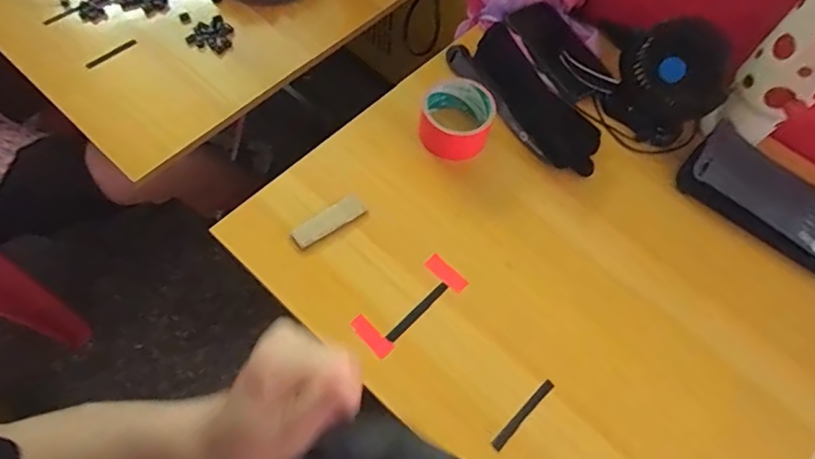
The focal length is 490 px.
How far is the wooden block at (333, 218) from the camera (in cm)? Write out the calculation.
Edges: (294, 242), (361, 201)
Physical size ≈ 8.5 cm
Apparent size = √((361 - 294)² + (242 - 201)²) = 79 px
Distance from the camera = focal length × physical size / apparent size = 490 × 8.5 / 79 = 52.7 cm
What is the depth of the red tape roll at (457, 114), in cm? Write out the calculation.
Edges: (457, 77), (457, 161)
Physical size ≈ 9.9 cm
Apparent size = 161 - 77 = 84 px
Distance from the camera = focal length × physical size / apparent size = 490 × 9.9 / 84 = 57.8 cm
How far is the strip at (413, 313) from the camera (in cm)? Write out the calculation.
Edges: (388, 340), (445, 284)
Physical size ≈ 8.2 cm
Apparent size = √((445 - 388)² + (340 - 284)²) = 80 px
Distance from the camera = focal length × physical size / apparent size = 490 × 8.2 / 80 = 50.2 cm
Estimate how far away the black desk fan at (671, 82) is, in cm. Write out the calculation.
Edges: (603, 100), (725, 100)
Physical size ≈ 14.6 cm
Apparent size = 725 - 603 = 122 px
Distance from the camera = focal length × physical size / apparent size = 490 × 14.6 / 122 = 58.6 cm
